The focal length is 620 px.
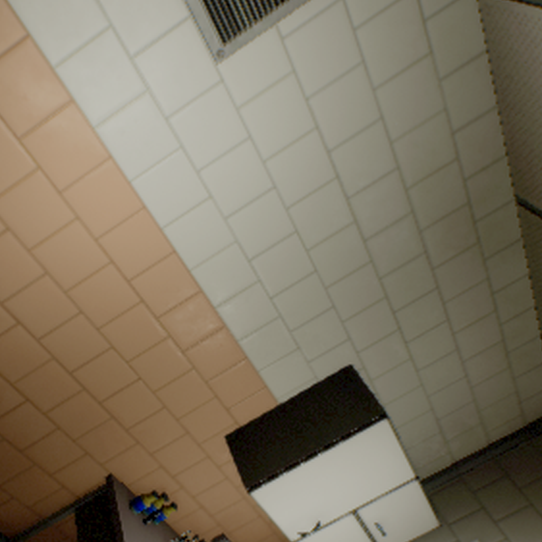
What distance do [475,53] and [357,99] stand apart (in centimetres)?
49

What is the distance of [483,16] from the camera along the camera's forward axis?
2.66 metres

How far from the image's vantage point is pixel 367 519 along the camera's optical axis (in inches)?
138

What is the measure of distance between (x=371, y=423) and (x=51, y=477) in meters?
1.71

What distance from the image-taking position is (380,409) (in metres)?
3.12

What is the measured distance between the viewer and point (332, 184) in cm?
283

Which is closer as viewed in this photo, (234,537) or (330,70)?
(330,70)

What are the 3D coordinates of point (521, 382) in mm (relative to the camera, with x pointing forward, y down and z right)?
(4005, 720, 1495)

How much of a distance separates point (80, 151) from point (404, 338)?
78.2 inches

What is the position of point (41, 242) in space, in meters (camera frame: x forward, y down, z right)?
(2.46, -0.11, -0.95)

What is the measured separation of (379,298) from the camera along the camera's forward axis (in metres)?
3.26

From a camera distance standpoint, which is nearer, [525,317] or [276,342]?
[276,342]

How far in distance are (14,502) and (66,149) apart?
1.99 metres

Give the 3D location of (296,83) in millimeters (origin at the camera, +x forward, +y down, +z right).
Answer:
(2555, -687, 70)

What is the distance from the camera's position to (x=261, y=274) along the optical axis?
2.93m

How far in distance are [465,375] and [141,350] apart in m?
1.97

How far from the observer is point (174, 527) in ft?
12.0

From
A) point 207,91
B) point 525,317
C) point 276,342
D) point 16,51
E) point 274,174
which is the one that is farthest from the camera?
point 525,317

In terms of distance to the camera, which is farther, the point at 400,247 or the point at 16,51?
the point at 400,247

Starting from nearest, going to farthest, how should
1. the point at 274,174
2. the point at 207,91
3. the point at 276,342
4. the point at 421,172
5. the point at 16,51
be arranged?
the point at 16,51 → the point at 207,91 → the point at 274,174 → the point at 421,172 → the point at 276,342

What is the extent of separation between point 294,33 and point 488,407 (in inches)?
105

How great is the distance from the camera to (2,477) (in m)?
2.98

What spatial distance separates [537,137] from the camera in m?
2.75
